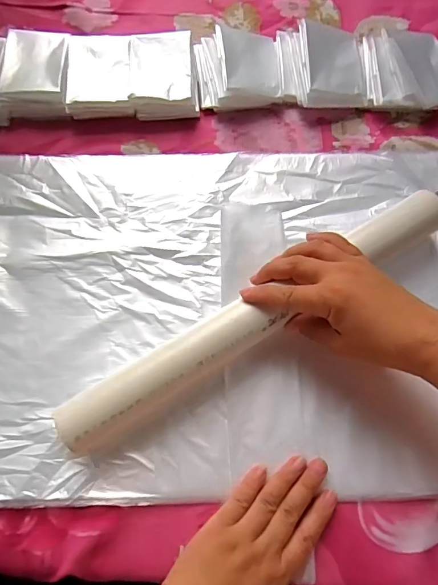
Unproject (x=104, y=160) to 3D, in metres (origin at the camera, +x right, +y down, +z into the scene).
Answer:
(-0.115, -0.132, 0.410)

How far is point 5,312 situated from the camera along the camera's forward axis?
0.360 metres

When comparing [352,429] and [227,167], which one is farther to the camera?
[227,167]

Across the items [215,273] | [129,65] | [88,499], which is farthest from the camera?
[129,65]

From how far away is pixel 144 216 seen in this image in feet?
1.273

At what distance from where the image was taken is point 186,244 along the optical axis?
37.9 cm

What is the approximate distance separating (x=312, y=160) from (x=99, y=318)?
25.3 cm

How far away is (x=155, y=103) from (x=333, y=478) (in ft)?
1.239

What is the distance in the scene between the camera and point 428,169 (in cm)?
39.9

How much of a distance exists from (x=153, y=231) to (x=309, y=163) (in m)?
0.167

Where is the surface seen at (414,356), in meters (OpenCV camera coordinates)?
(0.129, 0.042, 0.270)

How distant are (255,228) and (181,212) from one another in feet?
0.236

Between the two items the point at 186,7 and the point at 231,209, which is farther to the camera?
the point at 186,7

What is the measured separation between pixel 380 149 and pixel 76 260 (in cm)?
31.7

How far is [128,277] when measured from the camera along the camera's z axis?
14.59 inches

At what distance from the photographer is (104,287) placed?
0.367m

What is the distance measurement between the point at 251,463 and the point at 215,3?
494 millimetres

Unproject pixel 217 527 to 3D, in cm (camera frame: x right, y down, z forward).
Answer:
(-0.1, 17.1, 30.0)

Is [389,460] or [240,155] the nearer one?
[389,460]

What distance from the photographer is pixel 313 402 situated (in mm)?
341

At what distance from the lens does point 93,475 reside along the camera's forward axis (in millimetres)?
321

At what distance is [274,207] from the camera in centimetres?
38.2

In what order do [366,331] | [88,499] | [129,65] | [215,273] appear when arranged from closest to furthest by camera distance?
1. [366,331]
2. [88,499]
3. [215,273]
4. [129,65]
